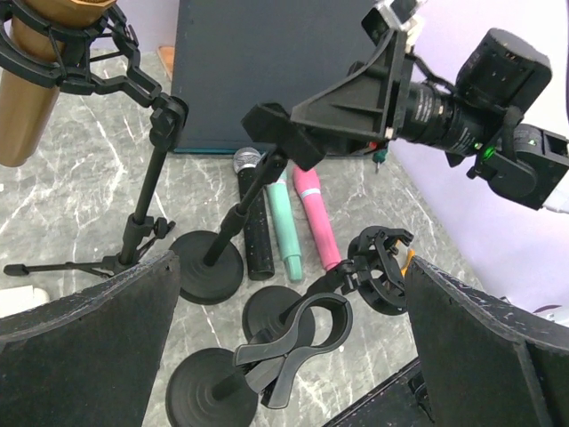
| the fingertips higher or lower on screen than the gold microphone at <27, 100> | Lower |
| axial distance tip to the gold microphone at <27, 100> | 6 in |
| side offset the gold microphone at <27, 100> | Left: 7 in |
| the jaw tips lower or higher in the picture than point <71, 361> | Higher |
